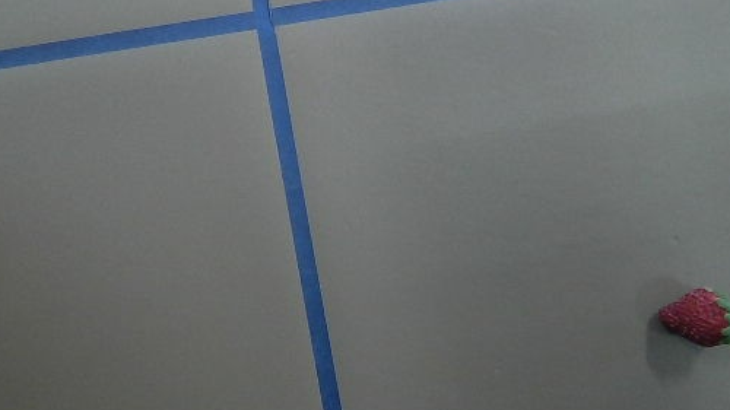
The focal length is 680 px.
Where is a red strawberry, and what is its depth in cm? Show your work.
Position in the image: (702, 315)
Opposite edges: (690, 338), (711, 292)
Span in pixels = √((711 − 690)² + (338 − 292)²) = 51 px
Physical span ≈ 2.7 cm
Depth = focal length × physical span / span in pixels = 680 × 2.7 / 51 = 36.0 cm
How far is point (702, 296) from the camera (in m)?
0.359
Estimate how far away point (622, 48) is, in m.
0.382
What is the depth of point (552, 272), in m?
0.376
